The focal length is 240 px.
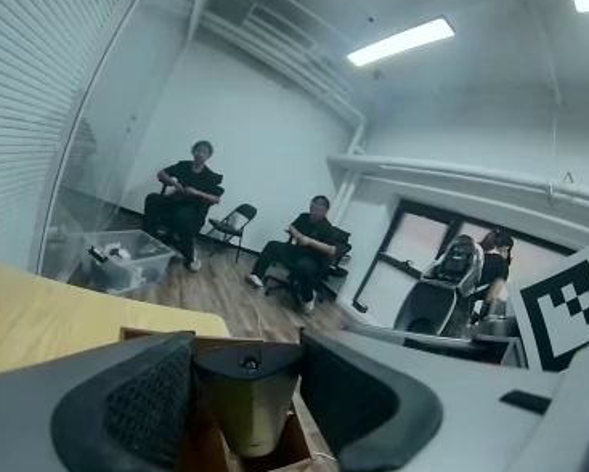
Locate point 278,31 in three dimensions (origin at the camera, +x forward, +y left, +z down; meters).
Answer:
(2.350, 0.100, -2.460)

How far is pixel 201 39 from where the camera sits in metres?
2.260

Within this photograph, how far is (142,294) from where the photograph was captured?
1.511 meters

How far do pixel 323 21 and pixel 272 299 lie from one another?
122.78 inches

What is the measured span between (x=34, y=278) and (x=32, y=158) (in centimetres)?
43.1

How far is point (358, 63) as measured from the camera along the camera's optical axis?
7.186 ft

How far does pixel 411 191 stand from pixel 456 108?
1.179 metres

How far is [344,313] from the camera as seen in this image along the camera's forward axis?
3275mm

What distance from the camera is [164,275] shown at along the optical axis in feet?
6.296

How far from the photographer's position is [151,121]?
89.34 inches

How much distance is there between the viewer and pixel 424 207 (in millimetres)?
3146

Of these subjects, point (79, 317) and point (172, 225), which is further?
point (172, 225)

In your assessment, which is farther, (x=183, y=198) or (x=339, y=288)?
(x=339, y=288)

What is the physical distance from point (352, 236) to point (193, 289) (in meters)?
2.490

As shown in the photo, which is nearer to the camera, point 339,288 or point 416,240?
point 416,240

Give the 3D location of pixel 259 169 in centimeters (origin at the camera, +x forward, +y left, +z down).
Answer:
(315.8, 46.3, -89.8)

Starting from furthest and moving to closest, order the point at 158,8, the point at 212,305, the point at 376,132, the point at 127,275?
1. the point at 376,132
2. the point at 212,305
3. the point at 127,275
4. the point at 158,8

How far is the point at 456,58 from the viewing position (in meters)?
2.101

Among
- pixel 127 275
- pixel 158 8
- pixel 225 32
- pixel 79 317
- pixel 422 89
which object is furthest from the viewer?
pixel 422 89

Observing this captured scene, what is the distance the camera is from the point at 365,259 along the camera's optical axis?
348.6cm

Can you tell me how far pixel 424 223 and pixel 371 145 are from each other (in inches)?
53.12

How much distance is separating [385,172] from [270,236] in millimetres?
1848

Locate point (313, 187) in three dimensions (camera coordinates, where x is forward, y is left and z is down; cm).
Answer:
(366.4, -30.2, -73.8)
